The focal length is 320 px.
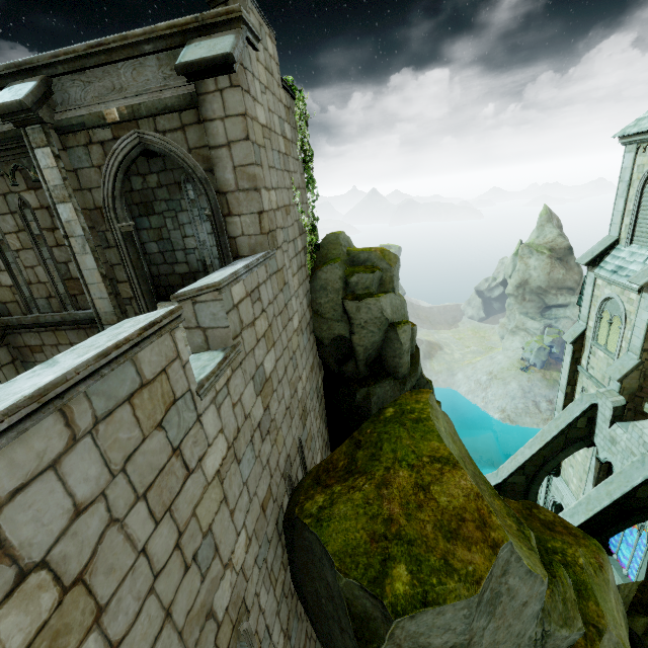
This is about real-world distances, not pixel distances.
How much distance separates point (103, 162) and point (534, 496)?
81.2 ft

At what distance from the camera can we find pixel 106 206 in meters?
6.09

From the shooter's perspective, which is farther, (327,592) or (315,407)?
(315,407)

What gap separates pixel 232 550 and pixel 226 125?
586cm

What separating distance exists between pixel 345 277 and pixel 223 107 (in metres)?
4.63

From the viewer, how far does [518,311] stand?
226 ft

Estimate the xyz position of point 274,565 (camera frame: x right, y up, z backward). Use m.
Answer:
(-0.76, -3.75, -5.04)

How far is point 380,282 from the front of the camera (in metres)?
8.55

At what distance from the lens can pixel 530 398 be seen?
5850 cm

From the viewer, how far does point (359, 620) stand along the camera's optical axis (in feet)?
12.2

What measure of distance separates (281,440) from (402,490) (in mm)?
2217

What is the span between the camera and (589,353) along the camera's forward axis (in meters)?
18.9

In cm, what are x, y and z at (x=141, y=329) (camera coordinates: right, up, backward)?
(-143, -4, -253)

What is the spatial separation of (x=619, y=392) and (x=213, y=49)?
21086mm

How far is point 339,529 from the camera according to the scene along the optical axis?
171 inches

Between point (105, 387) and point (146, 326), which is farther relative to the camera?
point (146, 326)

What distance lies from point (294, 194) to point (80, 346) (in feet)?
20.2

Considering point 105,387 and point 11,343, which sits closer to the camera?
point 105,387

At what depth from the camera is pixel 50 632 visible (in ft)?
5.74

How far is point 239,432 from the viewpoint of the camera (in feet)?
13.5

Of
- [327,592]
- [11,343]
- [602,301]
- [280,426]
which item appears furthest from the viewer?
[602,301]

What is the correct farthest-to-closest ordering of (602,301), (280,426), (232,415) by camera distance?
1. (602,301)
2. (280,426)
3. (232,415)

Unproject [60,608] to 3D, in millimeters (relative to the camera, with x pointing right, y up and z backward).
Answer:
(-1473, -1586, -1810)
